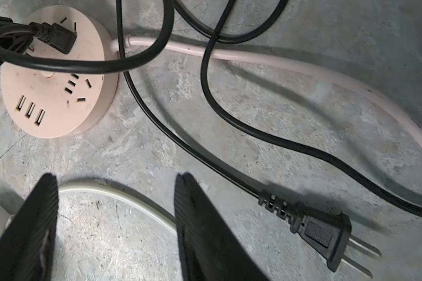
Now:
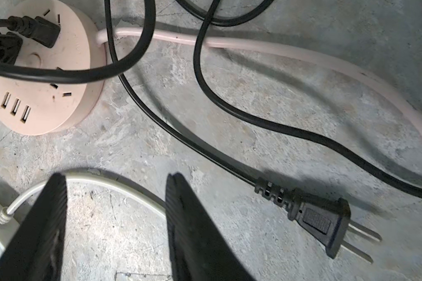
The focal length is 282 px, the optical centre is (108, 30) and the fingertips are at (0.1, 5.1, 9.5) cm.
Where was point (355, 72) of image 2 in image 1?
[358, 86]
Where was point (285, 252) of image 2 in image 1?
[287, 265]
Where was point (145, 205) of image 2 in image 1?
[151, 216]
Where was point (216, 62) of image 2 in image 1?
[220, 77]
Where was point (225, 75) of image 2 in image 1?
[229, 91]
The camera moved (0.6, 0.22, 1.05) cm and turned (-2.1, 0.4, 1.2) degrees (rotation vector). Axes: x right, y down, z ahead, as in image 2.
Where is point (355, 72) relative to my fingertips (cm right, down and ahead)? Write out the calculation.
Same point in image 1: (358, 86)
Lens distortion: small
With the camera's turn undone = (358, 86) rotated by (2.1, -0.4, -1.2) degrees = (354, 70)
Disparity in y = 70 - 72 = -2 px, too small to triangulate
Depth ~ 16.6 cm
Right of the camera ~ 14.5 cm
Down from the camera ~ 2.3 cm
Offset = (right, down, depth) - fingertips = (14.5, 2.3, 16.6) - (0.1, 5.1, 9.5) = (14.4, -2.8, 7.1) cm
Between the fingers? no
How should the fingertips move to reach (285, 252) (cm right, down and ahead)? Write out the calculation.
Same point in image 1: (287, 265)
Lens distortion: small
With the camera's turn undone = (287, 265) rotated by (2.1, -0.4, -1.2) degrees = (284, 243)
Disparity in y = 243 - 252 = -9 px, too small to triangulate
Depth ~ 17.6 cm
Right of the camera ~ 11.0 cm
Down from the camera ~ 13.0 cm
Offset = (right, down, depth) - fingertips = (11.0, 13.0, 17.6) - (0.1, 5.1, 9.5) = (10.9, 7.9, 8.1) cm
Between the fingers? no
